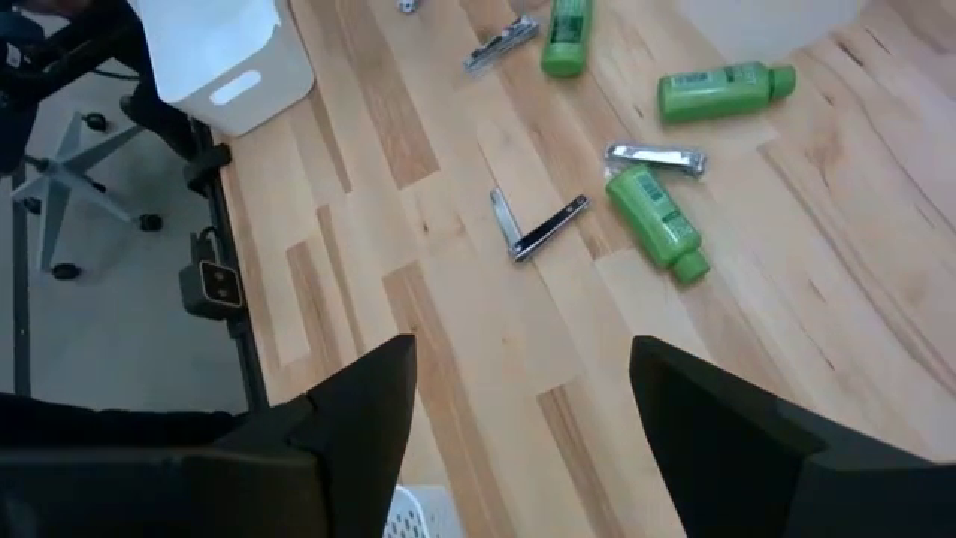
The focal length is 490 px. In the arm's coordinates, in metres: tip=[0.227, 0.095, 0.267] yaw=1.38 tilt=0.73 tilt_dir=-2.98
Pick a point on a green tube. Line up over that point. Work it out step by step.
Green tube: at (668, 236)
Where the gripper would land: (599, 408)
Gap right in the image: about 0.060 m
Gap up in the image: about 0.122 m
Image right, in the arm's axes = (cos(yaw), sin(yaw)) = (cos(1.38), sin(1.38)) = (0.190, 0.982)
Image up, in the arm's axes = (-sin(yaw), cos(yaw)) = (-0.982, 0.190)
Move = gap right * image right + gap up * image up = 0.060 * (0.190, 0.982) + 0.122 * (-0.982, 0.190) = (-0.108, 0.082) m
New position = tip + move = (0.227, 0.095) + (-0.108, 0.082) = (0.119, 0.177) m
Distance to move = sqrt((-0.108)^2 + 0.082^2) = 0.136 m
Lined up already (within 0.02 m)? 0.136 >= 0.02, so no
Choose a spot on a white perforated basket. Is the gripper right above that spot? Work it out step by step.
White perforated basket: at (423, 516)
Where the gripper would land: (599, 408)
Gap right in the image: about -0.124 m
Gap up in the image: about -0.075 m
Image right, in the arm's axes = (cos(yaw), sin(yaw)) = (cos(1.38), sin(1.38)) = (0.190, 0.982)
Image up, in the arm's axes = (-sin(yaw), cos(yaw)) = (-0.982, 0.190)
Move = gap right * image right + gap up * image up = -0.124 * (0.190, 0.982) + (-0.075) * (-0.982, 0.190) = (0.050, -0.136) m
New position = tip + move = (0.227, 0.095) + (0.050, -0.136) = (0.277, -0.041) m
Distance to move = sqrt(0.050^2 + (-0.136)^2) = 0.145 m
Lined up (within 0.02 m)? 0.145 >= 0.02, so no
